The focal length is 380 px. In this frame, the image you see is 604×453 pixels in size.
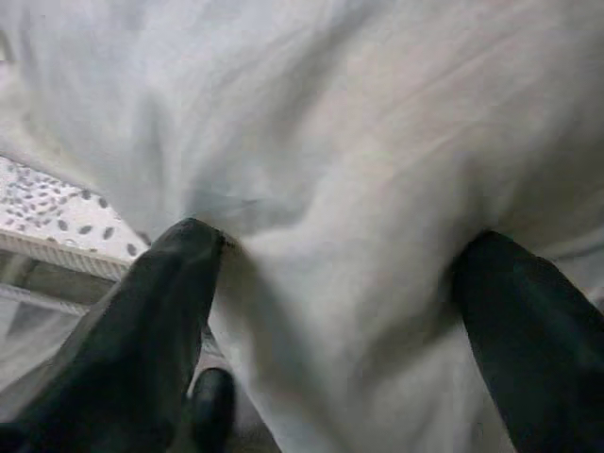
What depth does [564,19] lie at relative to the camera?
2.56 inches

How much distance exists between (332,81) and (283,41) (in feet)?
0.04

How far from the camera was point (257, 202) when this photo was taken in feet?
0.29

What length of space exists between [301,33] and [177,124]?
0.03 meters

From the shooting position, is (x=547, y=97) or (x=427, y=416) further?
(x=427, y=416)

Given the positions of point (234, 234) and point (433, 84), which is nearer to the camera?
point (433, 84)

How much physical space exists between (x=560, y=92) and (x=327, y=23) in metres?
0.04

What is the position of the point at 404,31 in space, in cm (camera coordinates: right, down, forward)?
(1.9, -3.5, 7.1)

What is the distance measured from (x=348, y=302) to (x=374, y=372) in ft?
0.07

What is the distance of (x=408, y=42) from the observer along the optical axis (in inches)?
2.79

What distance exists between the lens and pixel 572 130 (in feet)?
0.23

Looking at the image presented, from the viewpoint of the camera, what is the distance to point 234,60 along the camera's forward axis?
78mm

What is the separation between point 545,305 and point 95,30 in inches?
4.56

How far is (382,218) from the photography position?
0.245ft

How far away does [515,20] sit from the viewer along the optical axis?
0.07 m

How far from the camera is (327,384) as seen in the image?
95 mm

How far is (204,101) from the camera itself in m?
0.08

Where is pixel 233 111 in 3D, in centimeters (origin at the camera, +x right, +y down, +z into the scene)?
(-1.4, -2.3, 8.0)

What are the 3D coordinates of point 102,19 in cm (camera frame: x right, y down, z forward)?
(-4.8, -4.9, 9.2)

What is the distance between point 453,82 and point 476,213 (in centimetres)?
2.6
